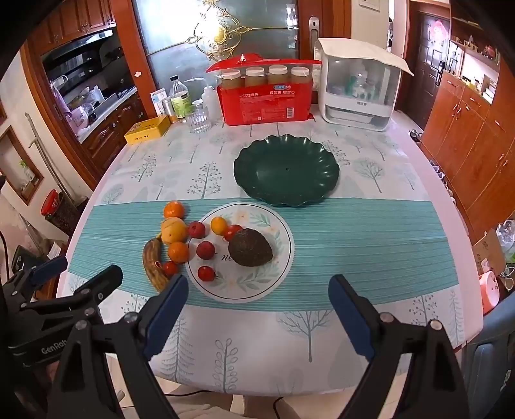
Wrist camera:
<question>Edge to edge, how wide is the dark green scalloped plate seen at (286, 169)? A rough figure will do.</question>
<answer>24cm</answer>
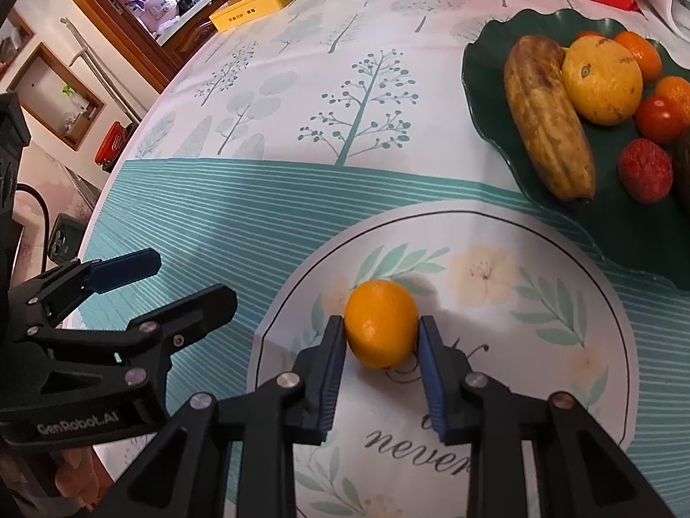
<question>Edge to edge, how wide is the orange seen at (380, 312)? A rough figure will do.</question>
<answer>3cm</answer>
